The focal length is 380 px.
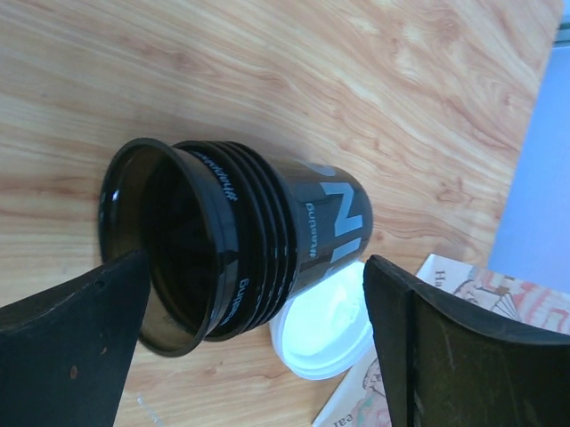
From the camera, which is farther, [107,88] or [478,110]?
[478,110]

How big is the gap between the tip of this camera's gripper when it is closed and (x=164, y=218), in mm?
54

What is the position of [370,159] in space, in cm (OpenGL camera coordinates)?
(6.9, 4.4, -31.2)

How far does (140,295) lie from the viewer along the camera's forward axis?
13.6cm

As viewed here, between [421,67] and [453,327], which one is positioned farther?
[421,67]

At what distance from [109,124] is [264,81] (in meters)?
0.095

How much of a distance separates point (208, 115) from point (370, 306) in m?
0.135

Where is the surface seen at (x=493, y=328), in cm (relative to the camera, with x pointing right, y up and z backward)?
(4.0, -2.2, -7.4)

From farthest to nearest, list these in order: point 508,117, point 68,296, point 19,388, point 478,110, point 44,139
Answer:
1. point 508,117
2. point 478,110
3. point 44,139
4. point 68,296
5. point 19,388

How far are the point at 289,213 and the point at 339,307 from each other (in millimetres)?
165

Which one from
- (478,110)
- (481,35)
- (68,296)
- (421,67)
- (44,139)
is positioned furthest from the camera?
(478,110)

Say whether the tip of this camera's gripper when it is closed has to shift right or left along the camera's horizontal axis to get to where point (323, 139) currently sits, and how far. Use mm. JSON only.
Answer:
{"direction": "right", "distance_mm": 39}

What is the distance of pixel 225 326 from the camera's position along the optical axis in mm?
147

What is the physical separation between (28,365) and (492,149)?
1.617ft

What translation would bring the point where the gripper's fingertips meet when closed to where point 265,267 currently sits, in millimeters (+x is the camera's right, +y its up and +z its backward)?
(4, -3, 7)

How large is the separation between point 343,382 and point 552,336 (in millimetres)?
316

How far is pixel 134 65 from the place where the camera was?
7.05 inches

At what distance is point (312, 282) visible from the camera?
183 millimetres

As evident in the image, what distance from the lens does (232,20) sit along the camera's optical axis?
0.678 ft

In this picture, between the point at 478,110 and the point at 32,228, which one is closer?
the point at 32,228

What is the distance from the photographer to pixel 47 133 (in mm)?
162

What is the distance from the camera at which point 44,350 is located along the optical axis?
7.9 centimetres

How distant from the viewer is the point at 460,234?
45.1 centimetres

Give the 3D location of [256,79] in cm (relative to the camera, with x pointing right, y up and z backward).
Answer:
(-1.7, 7.9, -22.5)

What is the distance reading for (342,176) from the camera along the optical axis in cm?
20.8

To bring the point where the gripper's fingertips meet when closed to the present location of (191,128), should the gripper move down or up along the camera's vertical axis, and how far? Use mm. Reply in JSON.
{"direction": "up", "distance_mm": 63}

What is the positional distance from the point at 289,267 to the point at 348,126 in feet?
0.536
